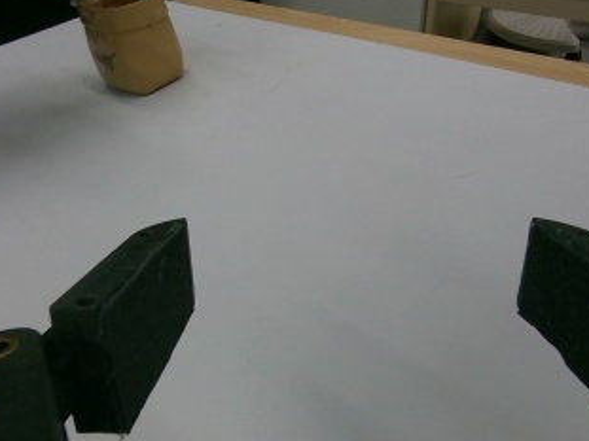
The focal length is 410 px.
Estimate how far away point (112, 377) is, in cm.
6.5
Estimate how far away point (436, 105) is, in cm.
33.4
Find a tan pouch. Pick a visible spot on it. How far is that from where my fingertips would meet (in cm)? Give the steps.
Where the fingertips would meet: pixel (351, 237), depth ≈ 11.2 cm
Tan pouch: pixel (135, 48), depth ≈ 34.9 cm
Forward = object depth - fingertip depth = 34.9 - 11.2 = 23.7 cm
Right of the fingertips ≈ -16.6 cm
Down from the fingertips ≈ -14.8 cm
Total distance = √(forward² + right² + down²) = √(23.7² + (-16.6)² + (-14.8)²) = 32.5 cm
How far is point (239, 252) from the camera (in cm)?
23.1
